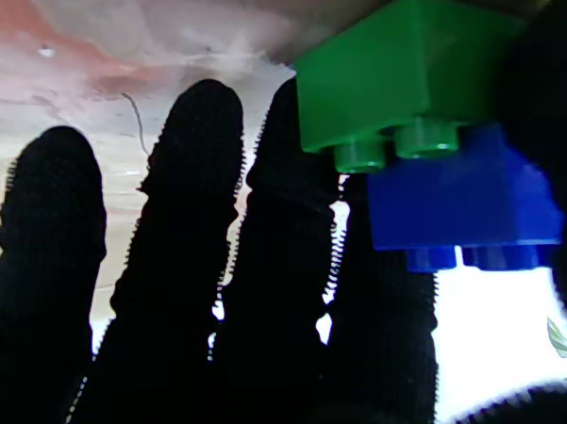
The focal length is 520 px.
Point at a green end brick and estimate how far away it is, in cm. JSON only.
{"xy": [394, 82], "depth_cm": 7.8}
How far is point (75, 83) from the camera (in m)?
0.107
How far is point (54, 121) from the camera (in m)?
0.135
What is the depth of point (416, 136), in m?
0.078
